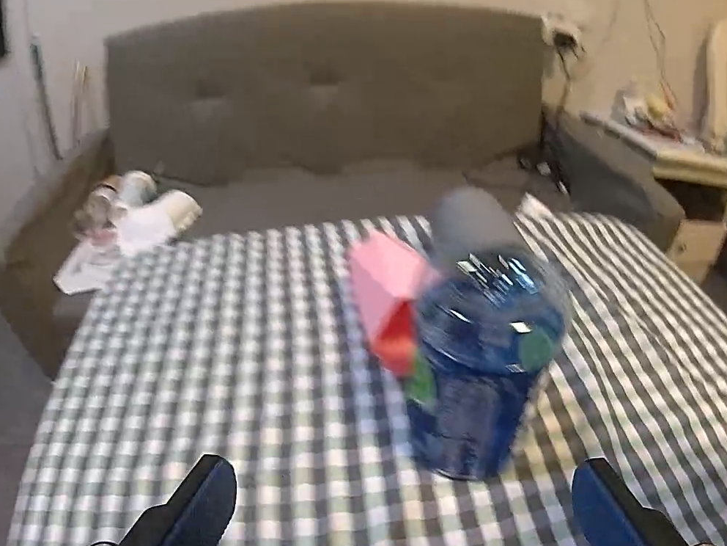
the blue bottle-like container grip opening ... 5.7 cm
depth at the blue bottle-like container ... 17.2 cm
